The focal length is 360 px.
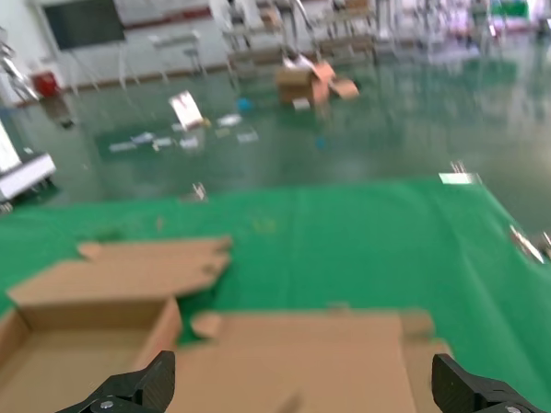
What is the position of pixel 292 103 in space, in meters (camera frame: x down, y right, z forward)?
(-1.325, 0.221, 4.638)

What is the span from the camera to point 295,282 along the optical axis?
552 mm

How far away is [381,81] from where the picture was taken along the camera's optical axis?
536.1 centimetres

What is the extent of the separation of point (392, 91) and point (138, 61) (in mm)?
5517

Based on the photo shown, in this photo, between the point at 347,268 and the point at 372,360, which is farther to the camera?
the point at 347,268

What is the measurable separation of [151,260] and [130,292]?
0.145 m

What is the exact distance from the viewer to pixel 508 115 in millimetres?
3551

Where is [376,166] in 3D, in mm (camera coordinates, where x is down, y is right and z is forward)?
(-324, 807, 2872)

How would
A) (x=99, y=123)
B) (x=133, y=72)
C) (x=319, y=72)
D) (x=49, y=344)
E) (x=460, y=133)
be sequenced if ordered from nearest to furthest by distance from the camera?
(x=49, y=344)
(x=460, y=133)
(x=319, y=72)
(x=99, y=123)
(x=133, y=72)

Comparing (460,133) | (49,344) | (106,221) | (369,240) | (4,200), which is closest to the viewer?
(49,344)

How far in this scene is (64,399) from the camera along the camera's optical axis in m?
0.429

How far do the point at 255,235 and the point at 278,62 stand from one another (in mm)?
6766

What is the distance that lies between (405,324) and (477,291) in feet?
0.400

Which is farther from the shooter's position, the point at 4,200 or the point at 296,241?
the point at 4,200

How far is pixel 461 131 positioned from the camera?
3345 mm

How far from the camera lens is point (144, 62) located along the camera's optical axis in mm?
7660

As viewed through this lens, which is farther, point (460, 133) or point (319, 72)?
point (319, 72)

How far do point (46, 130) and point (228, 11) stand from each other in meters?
4.188

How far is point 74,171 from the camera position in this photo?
3547mm

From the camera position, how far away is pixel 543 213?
209.4 cm

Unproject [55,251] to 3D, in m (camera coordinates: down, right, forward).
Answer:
(0.093, -0.450, 0.741)

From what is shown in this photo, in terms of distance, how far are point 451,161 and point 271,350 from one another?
281.6cm

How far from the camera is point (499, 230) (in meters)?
0.588
